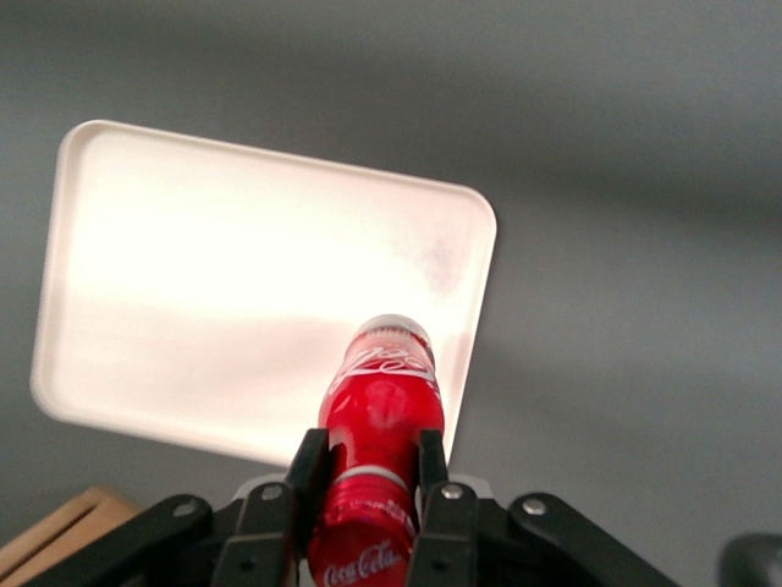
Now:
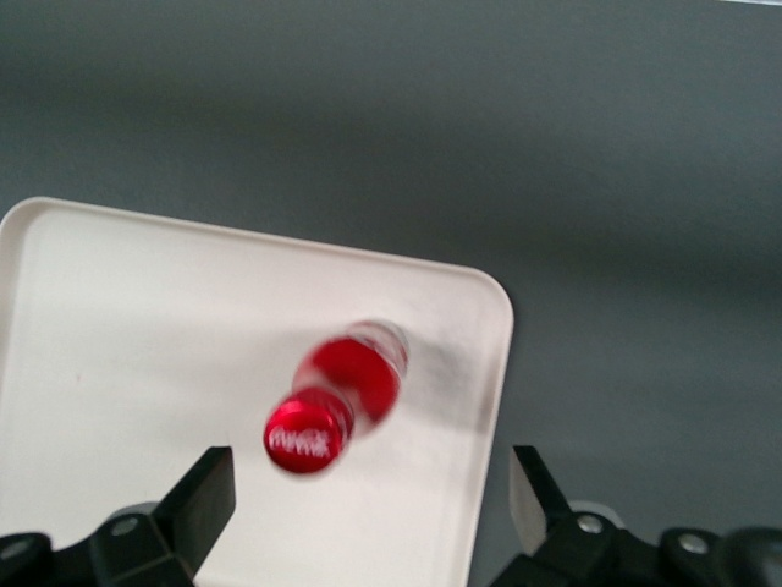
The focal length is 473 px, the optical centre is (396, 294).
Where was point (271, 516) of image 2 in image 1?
[296, 392]
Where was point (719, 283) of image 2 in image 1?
[665, 203]
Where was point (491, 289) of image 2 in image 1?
[480, 204]
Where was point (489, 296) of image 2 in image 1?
[477, 211]
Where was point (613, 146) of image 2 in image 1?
[584, 86]
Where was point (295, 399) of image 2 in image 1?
moved
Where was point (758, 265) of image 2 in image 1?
[697, 190]
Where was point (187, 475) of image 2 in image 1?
on the gripper
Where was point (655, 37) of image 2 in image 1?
out of view
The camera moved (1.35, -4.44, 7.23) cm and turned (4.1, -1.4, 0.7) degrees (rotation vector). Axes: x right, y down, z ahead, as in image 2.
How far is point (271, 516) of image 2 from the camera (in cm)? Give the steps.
In image 1: (296, 392)
Lens distortion: small
Corrected for the turn = (296, 392) rotated by (-4.1, 1.4, -0.7) degrees = (308, 428)
Parallax in y = 428 − 516 = -88 px
Pixels from centre = 428 − 294 = 134 px
Depth = (focal length × move down − pixels from centre × move ahead) / parallax = (473 × (-4.44) − 134 × 7.23) / (-88) = (-2100.12 − 968.82) / (-88) = -3068.94 / (-88) = 34.9 cm
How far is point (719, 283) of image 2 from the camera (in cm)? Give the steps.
In image 1: (665, 203)
Lens distortion: small
Corrected for the turn = (665, 203) rotated by (-4.1, 1.4, -0.7) degrees = (676, 233)
Parallax in y = 233 − 283 = -50 px
Pixels from centre = 233 − 294 = -61 px
Depth = (focal length × move down − pixels from centre × move ahead) / parallax = (473 × (-4.44) − (-61) × 7.23) / (-50) = (-2100.12 − (-441.03)) / (-50) = -1659.09 / (-50) = 33.2 cm
